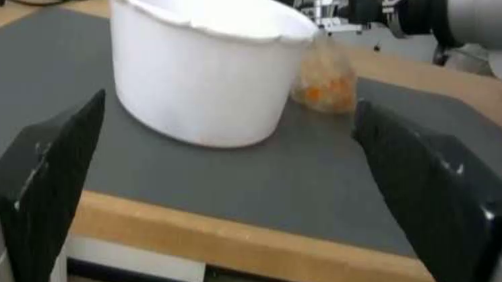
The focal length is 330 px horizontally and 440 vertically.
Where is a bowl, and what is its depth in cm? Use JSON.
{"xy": [204, 70], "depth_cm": 28.7}
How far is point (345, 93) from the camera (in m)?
0.430
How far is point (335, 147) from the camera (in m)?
0.384
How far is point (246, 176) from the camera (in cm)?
31.1
